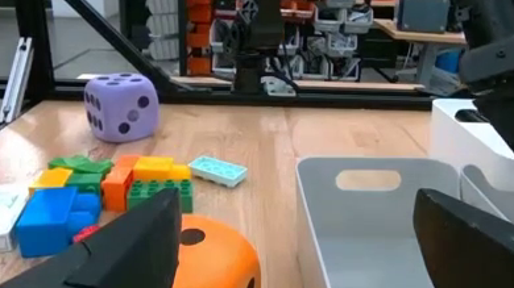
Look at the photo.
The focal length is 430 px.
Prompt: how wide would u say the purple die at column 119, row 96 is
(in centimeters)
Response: ~9.6 centimeters

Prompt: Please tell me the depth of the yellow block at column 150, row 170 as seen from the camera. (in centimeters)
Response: ~43.9 centimeters

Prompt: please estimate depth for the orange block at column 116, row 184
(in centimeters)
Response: ~41.0 centimeters

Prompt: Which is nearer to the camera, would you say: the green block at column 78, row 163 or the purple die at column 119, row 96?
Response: the green block

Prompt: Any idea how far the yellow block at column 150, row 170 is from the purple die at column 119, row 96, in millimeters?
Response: ~159 millimeters

